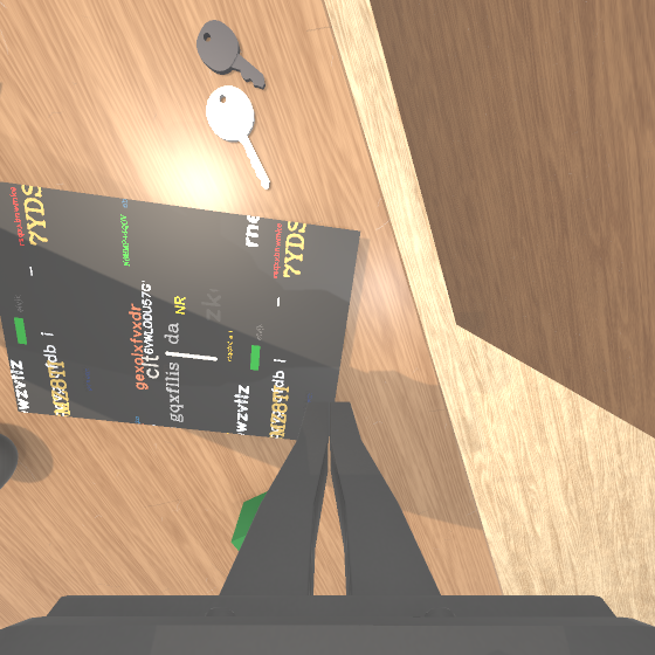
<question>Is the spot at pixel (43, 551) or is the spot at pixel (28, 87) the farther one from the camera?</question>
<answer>The spot at pixel (43, 551).</answer>
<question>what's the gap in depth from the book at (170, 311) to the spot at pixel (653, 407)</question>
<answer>About 27.6cm.</answer>
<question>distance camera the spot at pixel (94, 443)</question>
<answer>About 22.4cm.</answer>
